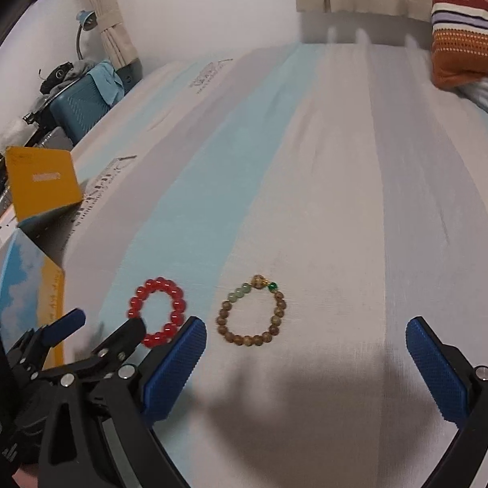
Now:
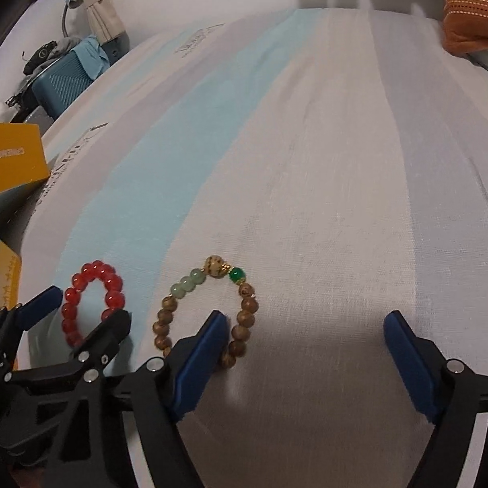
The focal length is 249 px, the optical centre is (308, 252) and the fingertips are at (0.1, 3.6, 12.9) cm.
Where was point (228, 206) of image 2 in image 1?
[263, 241]
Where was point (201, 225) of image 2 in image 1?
[244, 254]
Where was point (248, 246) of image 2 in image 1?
[279, 268]
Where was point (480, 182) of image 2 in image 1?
[441, 218]
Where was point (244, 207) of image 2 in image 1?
[274, 242]
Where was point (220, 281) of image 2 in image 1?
[261, 290]
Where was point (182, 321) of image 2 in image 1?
[236, 316]
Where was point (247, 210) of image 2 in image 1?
[276, 244]
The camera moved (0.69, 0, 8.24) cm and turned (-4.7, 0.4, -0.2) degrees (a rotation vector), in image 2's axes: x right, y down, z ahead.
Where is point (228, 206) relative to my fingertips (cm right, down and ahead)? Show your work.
In image 1: (263, 241)
Lens distortion: small
Without the rotation = (263, 241) rotated by (4.7, -0.4, 0.2) degrees = (261, 220)
Parallax in x = 261 − 228 = 33 px
Pixels from centre = 261 − 308 = -47 px
Depth = (focal length × move right − pixels from centre × move ahead) / parallax = (249 × 0.69 − (-47) × 8.24) / 33 = (171.81 − (-387.28)) / 33 = 559.09 / 33 = 16.9 cm
Right of the camera ≈ -5.7 cm
Down from the camera ≈ -3.3 cm
Offset = (right, down, depth) − fingertips = (-5.7, -3.3, 16.9) − (0.1, 3.6, 12.9) = (-5.8, -6.9, 4.0) cm
Would the fingertips close on that exact spot? no
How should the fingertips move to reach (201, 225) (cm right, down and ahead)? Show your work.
In image 1: (244, 254)
Lens distortion: too large to triangulate
Depth by eye ≈ 15.3 cm
Right of the camera ≈ -7.1 cm
Down from the camera ≈ -1.8 cm
Offset = (right, down, depth) − fingertips = (-7.1, -1.8, 15.3) − (0.1, 3.6, 12.9) = (-7.2, -5.4, 2.4) cm
Would the fingertips close on that exact spot? no
